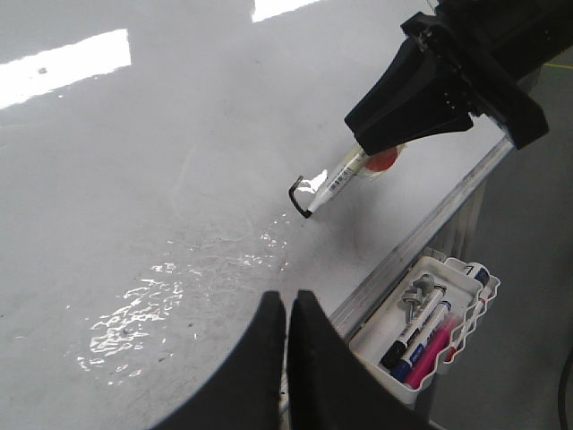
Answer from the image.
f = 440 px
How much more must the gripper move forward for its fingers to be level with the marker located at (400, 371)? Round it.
Estimated 28 cm.
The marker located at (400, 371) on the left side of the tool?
no
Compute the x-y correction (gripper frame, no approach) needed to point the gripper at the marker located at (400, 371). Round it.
It's 13 cm to the right and 27 cm down.
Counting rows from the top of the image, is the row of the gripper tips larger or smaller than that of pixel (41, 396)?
The row number is smaller for the gripper tips.
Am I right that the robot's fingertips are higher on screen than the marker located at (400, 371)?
Yes.
